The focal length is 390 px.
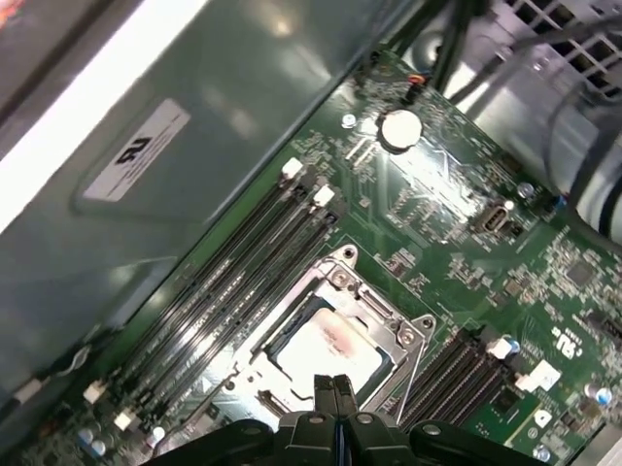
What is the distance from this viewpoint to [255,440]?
0.091 metres

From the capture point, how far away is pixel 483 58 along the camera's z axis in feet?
0.718

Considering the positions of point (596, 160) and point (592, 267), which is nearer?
point (596, 160)

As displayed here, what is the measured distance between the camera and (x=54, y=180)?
74 millimetres

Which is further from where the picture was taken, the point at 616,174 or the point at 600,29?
the point at 616,174

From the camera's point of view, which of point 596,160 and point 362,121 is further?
point 362,121

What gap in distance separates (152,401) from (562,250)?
0.231m

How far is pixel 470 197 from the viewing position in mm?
202

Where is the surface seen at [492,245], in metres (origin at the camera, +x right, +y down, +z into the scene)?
(0.096, 0.004, 0.203)

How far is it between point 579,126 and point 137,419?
0.936ft

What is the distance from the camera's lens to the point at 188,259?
0.202 metres

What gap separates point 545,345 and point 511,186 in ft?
0.284

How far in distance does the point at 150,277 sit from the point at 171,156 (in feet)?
0.347

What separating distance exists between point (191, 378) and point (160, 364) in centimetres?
1.8

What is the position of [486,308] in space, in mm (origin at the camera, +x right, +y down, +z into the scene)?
(93, 38, 203)

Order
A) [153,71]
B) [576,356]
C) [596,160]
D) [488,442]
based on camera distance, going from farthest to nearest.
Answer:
[576,356], [596,160], [488,442], [153,71]

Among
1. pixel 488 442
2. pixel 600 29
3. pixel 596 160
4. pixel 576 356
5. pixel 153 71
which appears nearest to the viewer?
pixel 153 71

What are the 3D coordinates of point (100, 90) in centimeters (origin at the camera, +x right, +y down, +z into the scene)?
(-3.0, -2.1, 5.4)

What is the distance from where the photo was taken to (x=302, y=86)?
0.541 feet

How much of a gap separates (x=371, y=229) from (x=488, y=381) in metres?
0.099

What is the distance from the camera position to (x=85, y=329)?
17.1 centimetres

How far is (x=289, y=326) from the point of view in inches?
7.84

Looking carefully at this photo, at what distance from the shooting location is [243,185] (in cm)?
19.9
